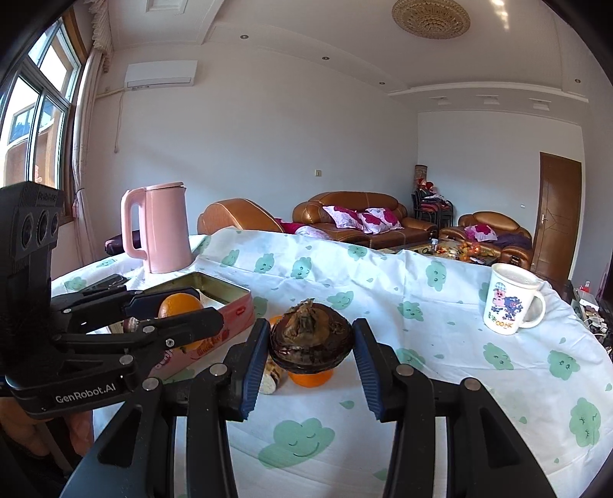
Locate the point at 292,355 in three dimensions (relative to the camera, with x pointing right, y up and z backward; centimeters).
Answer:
(-0.8, -4.1, -10.1)

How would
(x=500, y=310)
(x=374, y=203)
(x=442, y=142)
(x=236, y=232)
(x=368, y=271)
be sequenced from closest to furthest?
(x=500, y=310), (x=368, y=271), (x=236, y=232), (x=374, y=203), (x=442, y=142)

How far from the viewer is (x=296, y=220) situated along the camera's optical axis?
9.447ft

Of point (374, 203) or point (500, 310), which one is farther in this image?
point (374, 203)

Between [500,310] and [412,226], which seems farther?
[412,226]

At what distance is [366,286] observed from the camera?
447 millimetres

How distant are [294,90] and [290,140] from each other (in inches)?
28.68

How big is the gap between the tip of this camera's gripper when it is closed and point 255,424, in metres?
0.124

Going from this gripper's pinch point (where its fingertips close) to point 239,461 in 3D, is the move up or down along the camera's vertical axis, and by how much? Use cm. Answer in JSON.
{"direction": "down", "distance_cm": 11.9}

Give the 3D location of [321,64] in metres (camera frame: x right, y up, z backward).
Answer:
(0.173, 2.886, -2.503)

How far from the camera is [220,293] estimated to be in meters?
0.377

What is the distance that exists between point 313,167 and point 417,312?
293.7 cm

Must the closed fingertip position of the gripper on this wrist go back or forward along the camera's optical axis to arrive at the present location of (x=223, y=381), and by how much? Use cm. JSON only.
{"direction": "back", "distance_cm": 5.8}

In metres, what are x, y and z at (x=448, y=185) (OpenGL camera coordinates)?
(2.663, 1.506, -3.758)

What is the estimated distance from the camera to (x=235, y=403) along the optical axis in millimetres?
65

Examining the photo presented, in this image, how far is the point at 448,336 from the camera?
29.0cm

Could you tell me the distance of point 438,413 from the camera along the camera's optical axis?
61 mm

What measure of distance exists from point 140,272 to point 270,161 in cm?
246.8

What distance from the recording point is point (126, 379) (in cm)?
6.5

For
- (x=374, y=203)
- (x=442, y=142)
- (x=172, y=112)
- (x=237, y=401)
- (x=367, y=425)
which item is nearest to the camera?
(x=237, y=401)

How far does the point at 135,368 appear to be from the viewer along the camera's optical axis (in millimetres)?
71

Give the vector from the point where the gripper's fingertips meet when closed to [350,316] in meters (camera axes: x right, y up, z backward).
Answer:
(0.063, -0.045, -0.228)

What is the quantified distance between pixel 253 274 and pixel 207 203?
218.8cm

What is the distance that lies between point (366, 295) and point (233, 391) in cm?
35.8

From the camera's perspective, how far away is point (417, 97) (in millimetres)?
3144

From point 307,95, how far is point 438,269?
3143 mm

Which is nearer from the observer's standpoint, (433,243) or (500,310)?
(500,310)
